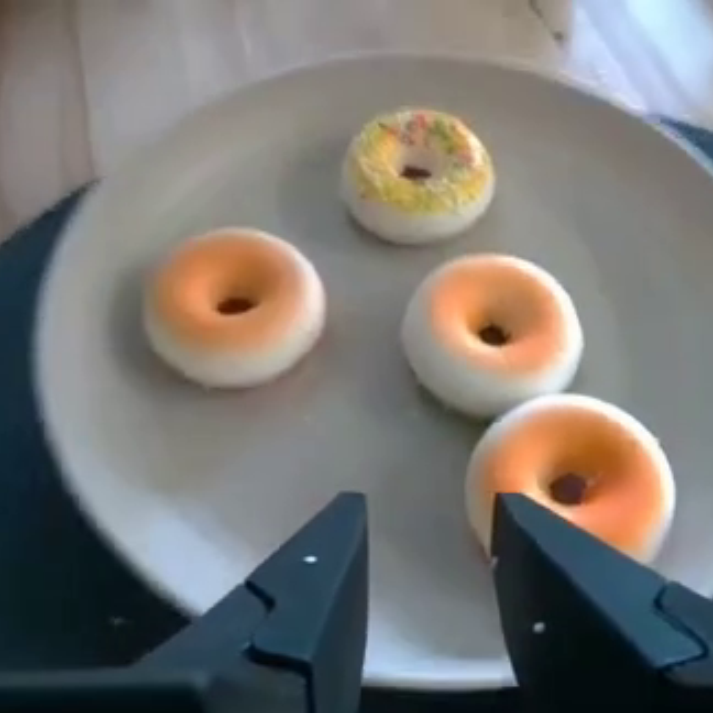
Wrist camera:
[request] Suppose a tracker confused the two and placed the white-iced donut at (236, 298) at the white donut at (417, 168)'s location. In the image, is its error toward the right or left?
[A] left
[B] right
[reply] B
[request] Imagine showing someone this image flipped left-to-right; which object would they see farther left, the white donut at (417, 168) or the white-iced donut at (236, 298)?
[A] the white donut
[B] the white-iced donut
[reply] A
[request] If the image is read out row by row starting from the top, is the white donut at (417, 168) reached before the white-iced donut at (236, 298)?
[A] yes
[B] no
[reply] A
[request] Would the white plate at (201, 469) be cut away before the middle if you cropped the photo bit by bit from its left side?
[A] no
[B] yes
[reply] B
